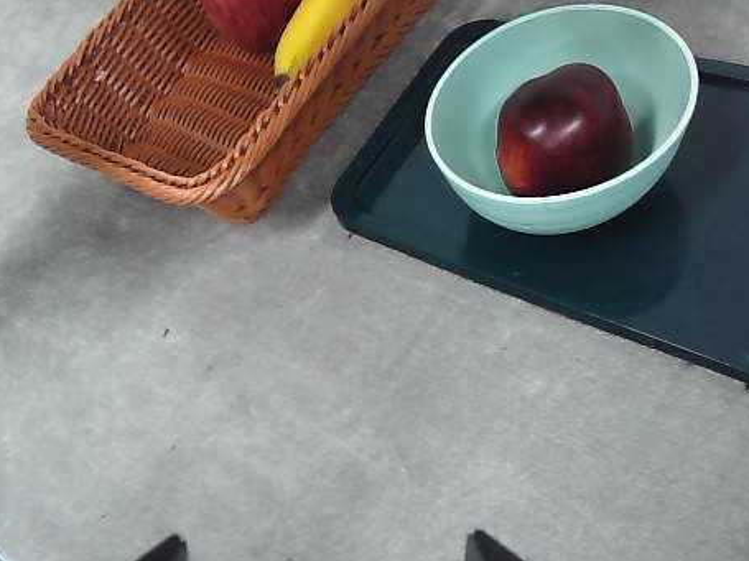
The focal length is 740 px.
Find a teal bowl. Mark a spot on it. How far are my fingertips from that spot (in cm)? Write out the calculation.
Where the fingertips would meet: at (328, 557), depth ≈ 12.3 cm
Teal bowl: at (639, 61), depth ≈ 35.4 cm
Ahead = object depth - fingertip depth = 35.4 - 12.3 = 23.1 cm
Right of the fingertips ≈ 14.9 cm
Down from the fingertips ≈ -18.1 cm
Straight-line distance = sqrt(ahead^2 + right^2 + down^2) = sqrt(23.1^2 + 14.9^2 + (-18.1)^2) = 32.9 cm
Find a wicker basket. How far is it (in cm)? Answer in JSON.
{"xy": [196, 111], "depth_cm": 51.2}
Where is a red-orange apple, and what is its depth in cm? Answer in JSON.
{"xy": [247, 12], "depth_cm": 47.9}
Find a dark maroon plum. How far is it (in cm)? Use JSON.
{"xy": [565, 130], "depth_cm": 33.9}
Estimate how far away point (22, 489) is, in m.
0.421
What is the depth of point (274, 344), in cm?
40.7
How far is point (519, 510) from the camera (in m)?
0.321
